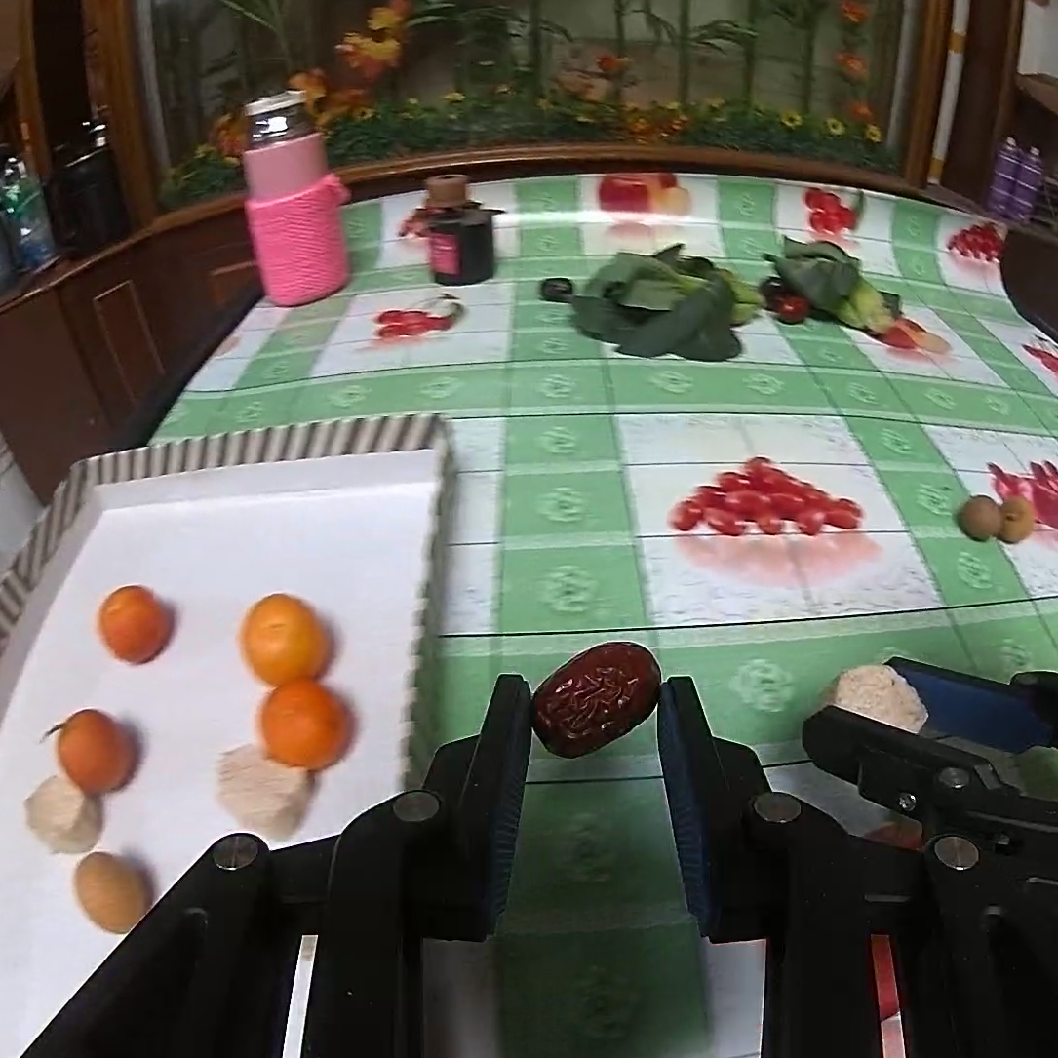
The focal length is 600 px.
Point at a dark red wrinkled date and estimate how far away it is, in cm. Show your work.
Pixel: (597, 712)
Edge pixels: (573, 657), (619, 738)
Apparent size = sqrt((619 - 573)^2 + (738 - 657)^2) = 93 px
True size ≈ 1.9 cm
Distance from the camera = focal length * true size / apparent size = 600 * 1.9 / 93 = 12.3 cm
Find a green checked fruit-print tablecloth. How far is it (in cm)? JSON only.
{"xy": [795, 405], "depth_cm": 33.6}
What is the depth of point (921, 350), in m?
0.41
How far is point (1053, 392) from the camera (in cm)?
39.4
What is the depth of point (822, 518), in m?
0.27
